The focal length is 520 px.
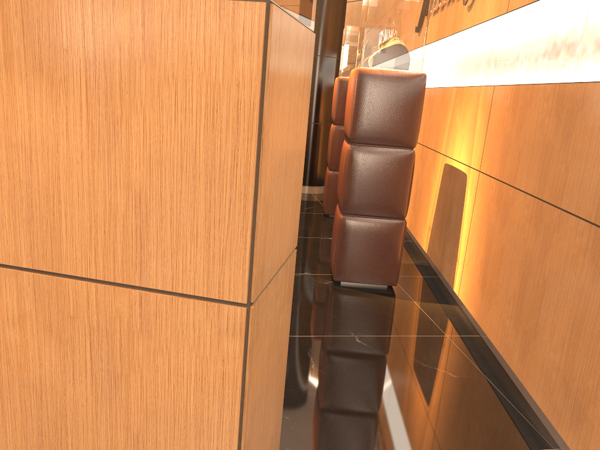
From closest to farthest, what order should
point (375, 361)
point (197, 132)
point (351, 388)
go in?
1. point (197, 132)
2. point (351, 388)
3. point (375, 361)

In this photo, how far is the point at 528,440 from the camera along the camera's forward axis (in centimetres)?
215

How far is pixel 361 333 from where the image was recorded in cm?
300

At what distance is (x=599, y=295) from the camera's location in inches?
72.8

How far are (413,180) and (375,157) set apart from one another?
169cm

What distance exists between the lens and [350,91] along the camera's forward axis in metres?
3.44

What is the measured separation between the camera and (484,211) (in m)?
3.06

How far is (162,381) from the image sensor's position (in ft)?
3.32

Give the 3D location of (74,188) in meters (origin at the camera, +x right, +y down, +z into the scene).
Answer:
(-0.41, -0.07, 0.95)

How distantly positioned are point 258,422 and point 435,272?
10.8ft

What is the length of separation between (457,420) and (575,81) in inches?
59.7

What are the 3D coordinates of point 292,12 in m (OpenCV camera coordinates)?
(-0.01, -0.40, 0.97)

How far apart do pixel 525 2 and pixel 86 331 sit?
8.93 feet

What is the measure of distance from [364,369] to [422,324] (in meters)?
0.73

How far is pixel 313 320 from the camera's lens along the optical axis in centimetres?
310

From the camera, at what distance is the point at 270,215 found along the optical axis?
3.25 feet

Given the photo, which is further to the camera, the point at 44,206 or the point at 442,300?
the point at 442,300

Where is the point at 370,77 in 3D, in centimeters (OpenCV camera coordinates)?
(45, -95, 333)

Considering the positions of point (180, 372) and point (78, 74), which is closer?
point (78, 74)

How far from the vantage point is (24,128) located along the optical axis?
95 centimetres

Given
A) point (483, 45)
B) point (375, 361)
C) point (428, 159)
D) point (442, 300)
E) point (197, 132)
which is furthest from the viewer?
point (428, 159)

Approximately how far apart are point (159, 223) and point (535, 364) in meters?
1.96

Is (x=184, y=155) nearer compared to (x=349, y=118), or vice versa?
(x=184, y=155)
